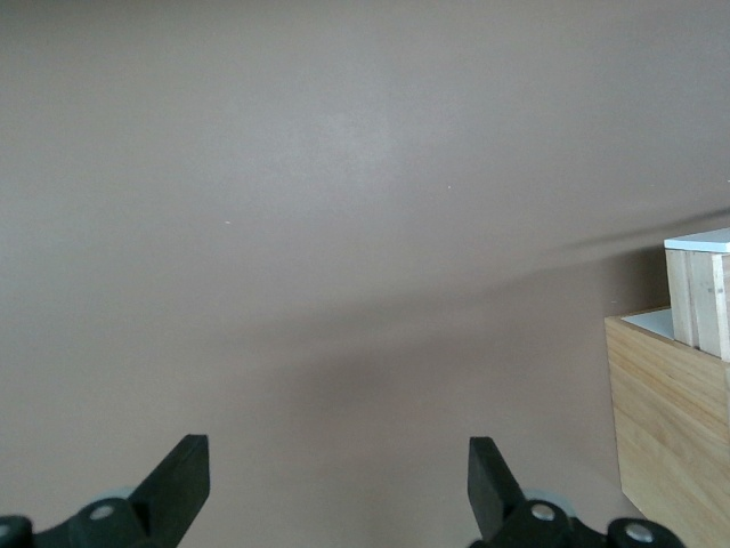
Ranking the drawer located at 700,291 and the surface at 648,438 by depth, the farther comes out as the surface at 648,438.
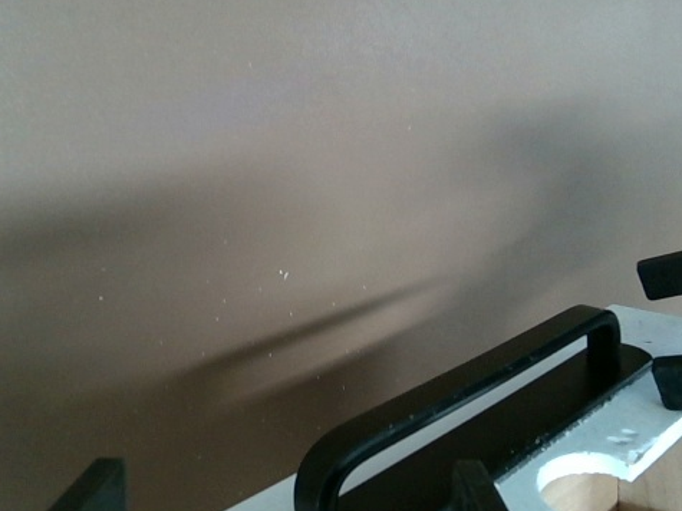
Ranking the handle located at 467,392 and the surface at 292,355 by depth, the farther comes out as the surface at 292,355.
